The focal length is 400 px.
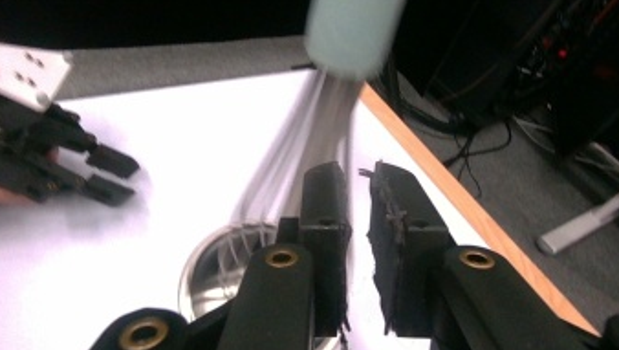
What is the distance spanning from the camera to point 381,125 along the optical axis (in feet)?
1.811

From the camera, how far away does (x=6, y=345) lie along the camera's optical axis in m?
0.281

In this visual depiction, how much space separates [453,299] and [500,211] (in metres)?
1.517

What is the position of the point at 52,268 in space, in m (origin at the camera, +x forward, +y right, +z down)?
(0.323, -0.208, 0.076)

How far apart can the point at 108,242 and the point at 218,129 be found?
0.181 metres

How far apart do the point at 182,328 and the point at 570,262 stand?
1.593 meters

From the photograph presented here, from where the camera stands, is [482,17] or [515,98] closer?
[482,17]

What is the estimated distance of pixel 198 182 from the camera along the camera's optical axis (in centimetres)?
41.4

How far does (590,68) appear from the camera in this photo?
1.636 meters

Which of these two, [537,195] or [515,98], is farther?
[515,98]

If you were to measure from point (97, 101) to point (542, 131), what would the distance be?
191.5 centimetres

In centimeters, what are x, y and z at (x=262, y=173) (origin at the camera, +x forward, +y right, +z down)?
(44.1, -5.1, -0.2)

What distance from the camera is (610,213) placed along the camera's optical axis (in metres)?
1.434

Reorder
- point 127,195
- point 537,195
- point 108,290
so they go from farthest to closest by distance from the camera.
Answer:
point 537,195, point 127,195, point 108,290

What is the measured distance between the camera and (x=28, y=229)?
1.111ft

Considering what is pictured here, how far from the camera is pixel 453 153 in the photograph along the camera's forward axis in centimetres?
158.0

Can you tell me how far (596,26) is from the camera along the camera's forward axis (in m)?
1.613
